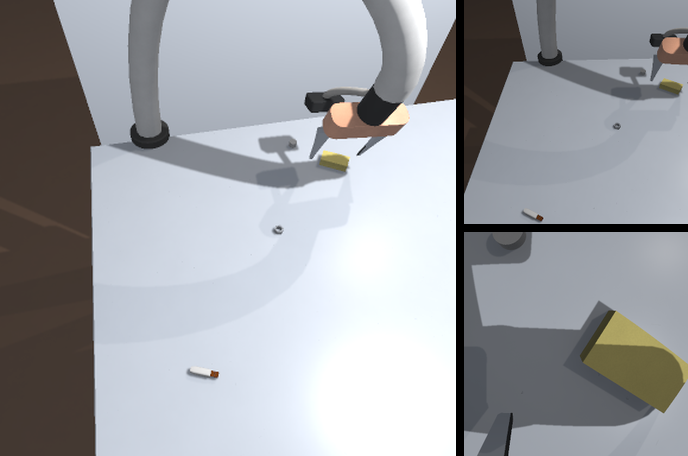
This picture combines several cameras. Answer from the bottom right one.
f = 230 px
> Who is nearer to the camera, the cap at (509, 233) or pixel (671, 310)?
The cap at (509, 233)
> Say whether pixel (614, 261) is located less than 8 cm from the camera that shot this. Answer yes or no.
No
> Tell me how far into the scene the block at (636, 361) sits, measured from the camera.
Around 11.9 cm
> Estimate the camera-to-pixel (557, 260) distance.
Around 12.5 cm
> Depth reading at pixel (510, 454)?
Around 14.2 cm
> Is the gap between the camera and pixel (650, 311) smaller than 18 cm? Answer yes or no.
Yes
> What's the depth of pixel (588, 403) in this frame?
Around 14.0 cm
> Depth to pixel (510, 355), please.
Around 13.1 cm
